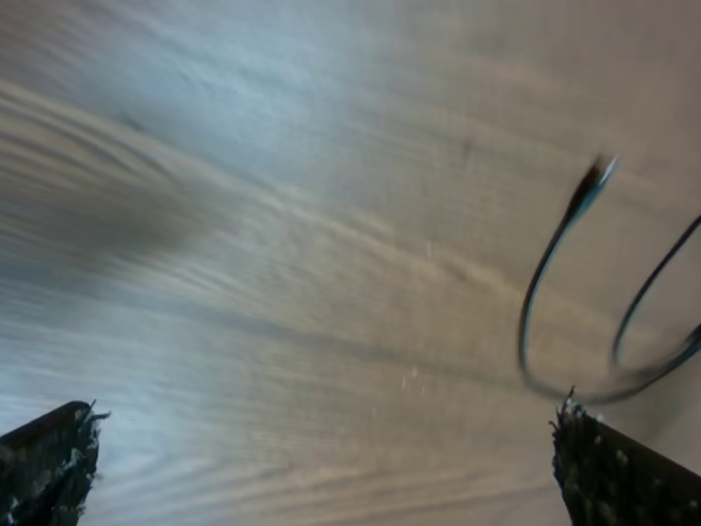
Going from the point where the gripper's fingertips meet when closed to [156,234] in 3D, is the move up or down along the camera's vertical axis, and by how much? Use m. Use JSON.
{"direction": "up", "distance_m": 0.047}

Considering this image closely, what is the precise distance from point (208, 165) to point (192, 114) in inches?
0.93

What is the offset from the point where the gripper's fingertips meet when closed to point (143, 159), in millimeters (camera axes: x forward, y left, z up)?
(112, 87, 80)

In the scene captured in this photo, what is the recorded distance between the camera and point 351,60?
23.5 centimetres

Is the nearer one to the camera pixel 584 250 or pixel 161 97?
pixel 161 97

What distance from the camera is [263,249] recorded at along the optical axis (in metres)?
0.246

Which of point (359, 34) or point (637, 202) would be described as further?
point (637, 202)

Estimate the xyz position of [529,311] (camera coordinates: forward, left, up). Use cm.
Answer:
(36.0, -13.4, -3.7)

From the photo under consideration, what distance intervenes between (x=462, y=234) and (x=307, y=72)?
0.462 ft

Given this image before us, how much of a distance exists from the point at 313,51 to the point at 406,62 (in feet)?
0.173

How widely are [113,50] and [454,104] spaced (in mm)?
176

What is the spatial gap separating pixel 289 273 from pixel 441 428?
0.614 ft

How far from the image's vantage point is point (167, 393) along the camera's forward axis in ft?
0.817

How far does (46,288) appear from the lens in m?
0.206

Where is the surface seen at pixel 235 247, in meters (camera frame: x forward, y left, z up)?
(0.240, 0.058, 0.008)

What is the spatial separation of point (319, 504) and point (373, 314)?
0.146 meters

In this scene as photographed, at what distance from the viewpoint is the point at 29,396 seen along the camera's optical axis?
0.714 ft

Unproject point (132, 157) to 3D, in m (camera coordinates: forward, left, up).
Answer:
(0.204, 0.096, 0.047)

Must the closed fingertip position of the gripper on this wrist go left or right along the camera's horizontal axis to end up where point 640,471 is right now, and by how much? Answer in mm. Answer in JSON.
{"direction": "right", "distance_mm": 48}

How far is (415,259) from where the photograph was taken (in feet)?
0.965

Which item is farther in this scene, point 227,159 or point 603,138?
point 603,138

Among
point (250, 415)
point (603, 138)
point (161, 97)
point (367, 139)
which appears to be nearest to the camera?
point (161, 97)

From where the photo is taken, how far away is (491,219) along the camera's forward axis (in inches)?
12.25

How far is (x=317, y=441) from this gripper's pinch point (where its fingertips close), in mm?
230

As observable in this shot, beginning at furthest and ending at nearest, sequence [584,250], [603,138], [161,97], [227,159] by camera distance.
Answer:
[584,250] > [603,138] > [227,159] > [161,97]

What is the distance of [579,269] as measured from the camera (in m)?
0.369

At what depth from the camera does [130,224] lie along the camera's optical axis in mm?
213
